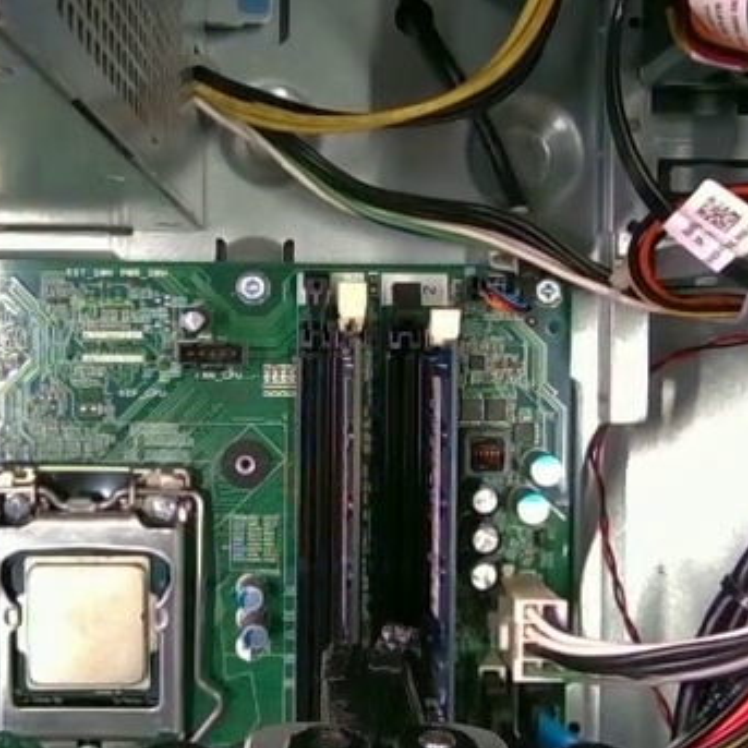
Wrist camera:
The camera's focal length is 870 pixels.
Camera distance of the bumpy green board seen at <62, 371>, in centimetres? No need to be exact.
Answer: 21 centimetres or so.
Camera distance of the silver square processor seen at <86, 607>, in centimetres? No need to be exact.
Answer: 21 centimetres or so.
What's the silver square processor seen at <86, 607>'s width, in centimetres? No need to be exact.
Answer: 3 centimetres or so.
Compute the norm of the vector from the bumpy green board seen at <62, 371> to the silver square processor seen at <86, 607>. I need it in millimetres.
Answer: The distance is about 57 millimetres.
